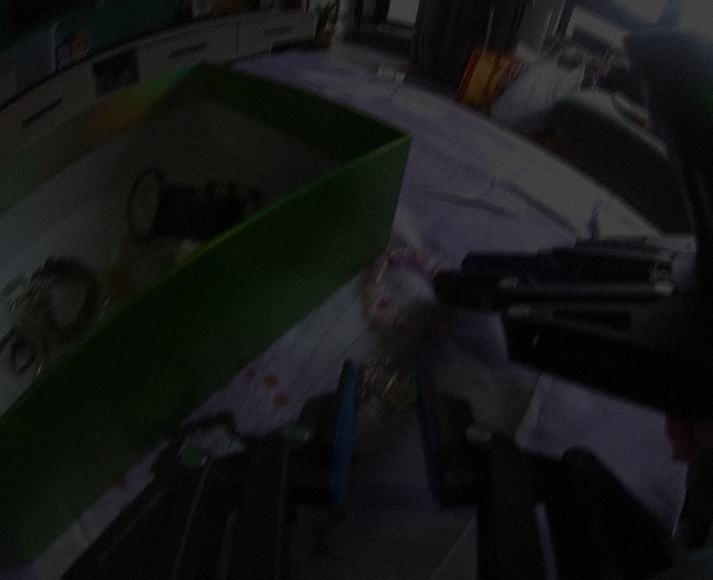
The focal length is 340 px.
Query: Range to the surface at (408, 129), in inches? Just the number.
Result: 11.9
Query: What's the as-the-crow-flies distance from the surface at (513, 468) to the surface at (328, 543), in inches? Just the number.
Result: 3.2
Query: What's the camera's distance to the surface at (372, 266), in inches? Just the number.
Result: 7.2
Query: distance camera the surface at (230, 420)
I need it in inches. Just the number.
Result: 4.9
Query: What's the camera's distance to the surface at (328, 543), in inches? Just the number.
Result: 3.9
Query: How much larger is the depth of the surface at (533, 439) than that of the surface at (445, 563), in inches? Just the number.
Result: 1.3
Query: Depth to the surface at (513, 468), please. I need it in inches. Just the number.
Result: 2.5
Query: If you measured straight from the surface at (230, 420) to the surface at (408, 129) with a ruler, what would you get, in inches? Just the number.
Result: 11.5
